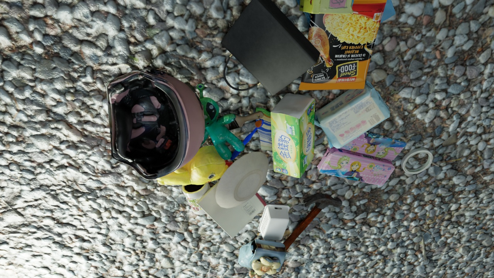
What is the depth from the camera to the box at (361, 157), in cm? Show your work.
Edges: (325, 153), (394, 168)
True span across the view: about 20.7 cm
Apparent span = sqrt((394 - 325)^2 + (168 - 153)^2) = 71 px
Focal length: about 350 px
Depth = focal length * true span / apparent span = 350 * 20.7 / 71 = 102.0 cm
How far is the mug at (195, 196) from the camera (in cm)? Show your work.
Edges: (196, 184), (196, 214)
True span across the view: about 8.5 cm
Apparent span = 214 - 184 = 30 px
Depth = focal length * true span / apparent span = 350 * 8.5 / 30 = 99.2 cm
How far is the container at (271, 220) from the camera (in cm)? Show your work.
Edges: (273, 204), (273, 240)
True span across the view: about 11.7 cm
Apparent span = 240 - 204 = 36 px
Depth = focal length * true span / apparent span = 350 * 11.7 / 36 = 113.7 cm
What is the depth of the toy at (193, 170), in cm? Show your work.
Edges: (160, 184), (213, 147)
True span across the view: about 17.1 cm
Apparent span = sqrt((213 - 160)^2 + (184 - 147)^2) = 65 px
Depth = focal length * true span / apparent span = 350 * 17.1 / 65 = 92.1 cm
